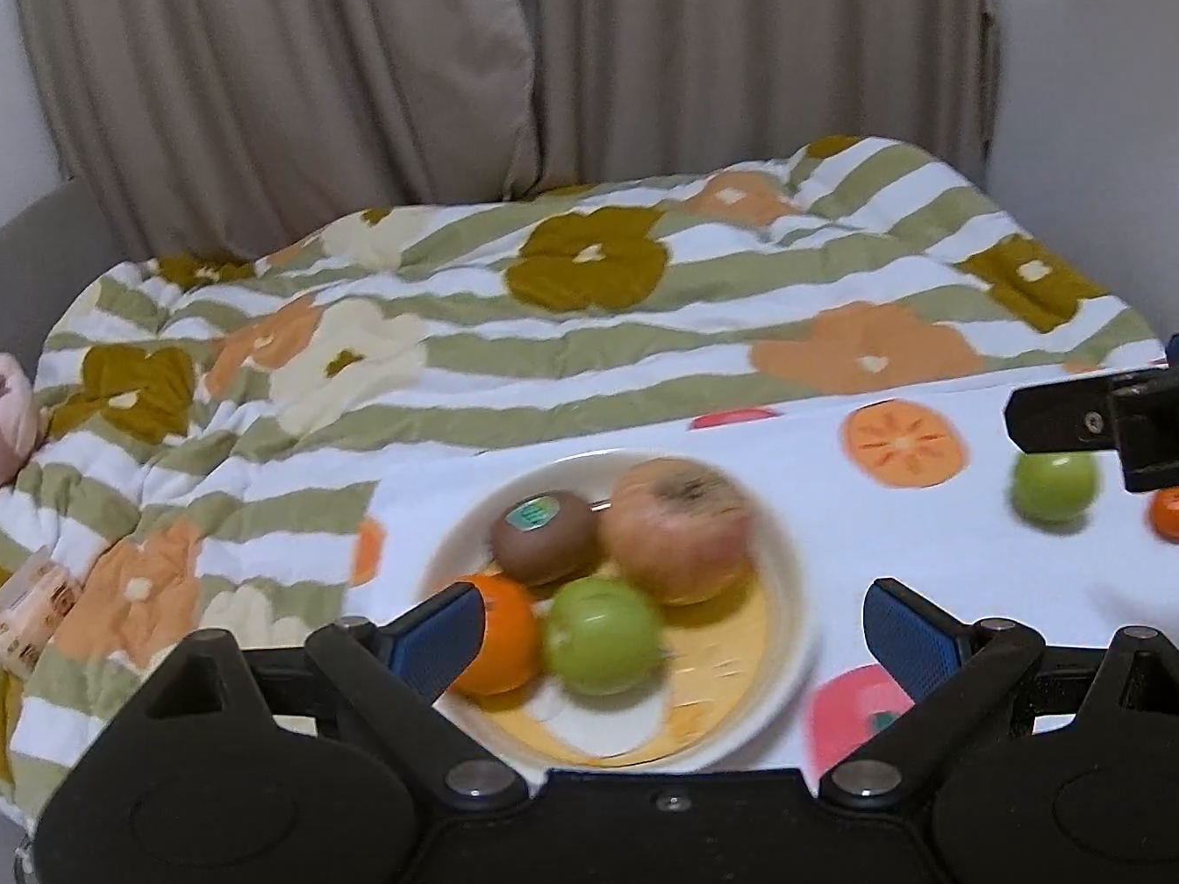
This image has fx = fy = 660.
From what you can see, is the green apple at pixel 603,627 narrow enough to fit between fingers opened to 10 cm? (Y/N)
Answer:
Y.
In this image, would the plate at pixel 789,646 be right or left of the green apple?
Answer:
right
